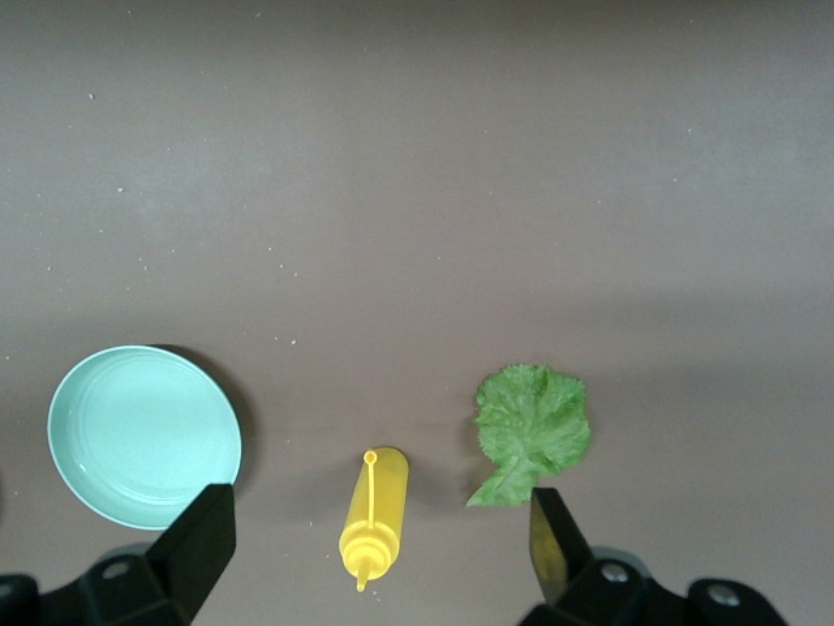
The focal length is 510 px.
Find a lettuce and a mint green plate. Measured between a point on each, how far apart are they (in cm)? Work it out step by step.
Lettuce: at (531, 420), depth: about 50.4 cm
Mint green plate: at (143, 429), depth: about 52.6 cm
Offset in the image plane: about 40.1 cm
Depth offset = 52.6 - 50.4 = 2.2 cm
Total distance = sqrt(offset in the image plane^2 + depth offset^2) = sqrt(40.1^2 + 2.2^2) = 40.2 cm
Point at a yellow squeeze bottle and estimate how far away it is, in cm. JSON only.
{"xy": [369, 541], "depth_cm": 38.2}
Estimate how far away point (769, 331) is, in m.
0.493
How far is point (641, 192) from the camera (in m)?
0.474
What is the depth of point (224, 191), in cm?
48.7
